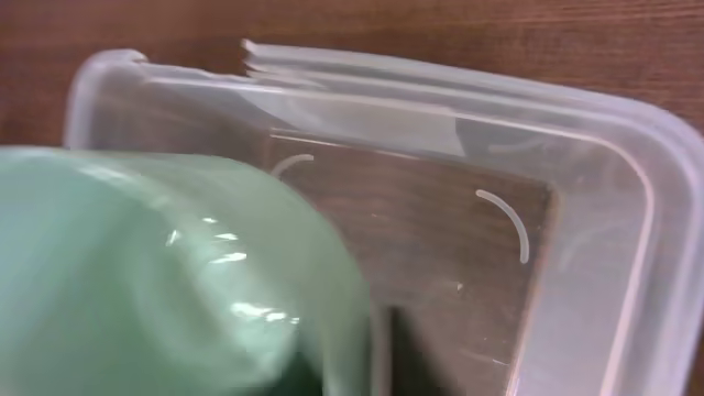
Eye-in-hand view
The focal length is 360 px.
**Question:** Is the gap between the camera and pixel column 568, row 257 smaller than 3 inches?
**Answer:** no

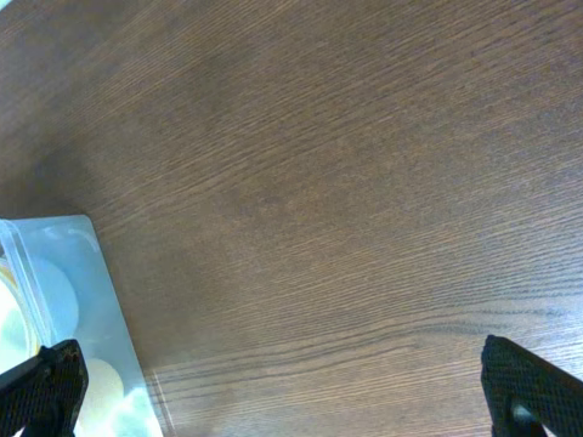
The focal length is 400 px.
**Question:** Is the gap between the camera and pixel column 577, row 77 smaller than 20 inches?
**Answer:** yes

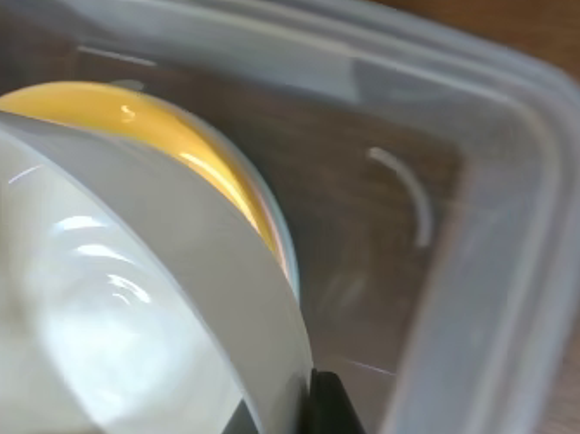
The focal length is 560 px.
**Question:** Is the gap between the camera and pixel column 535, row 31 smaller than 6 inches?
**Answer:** no

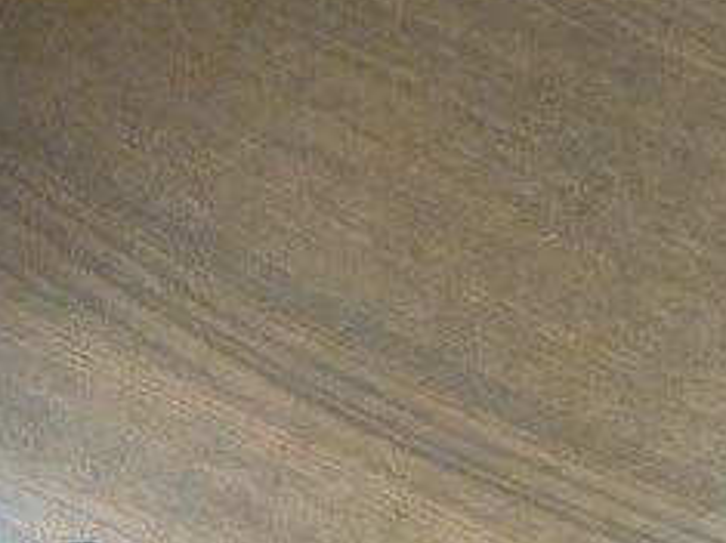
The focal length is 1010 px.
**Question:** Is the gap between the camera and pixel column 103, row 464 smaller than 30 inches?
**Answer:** yes

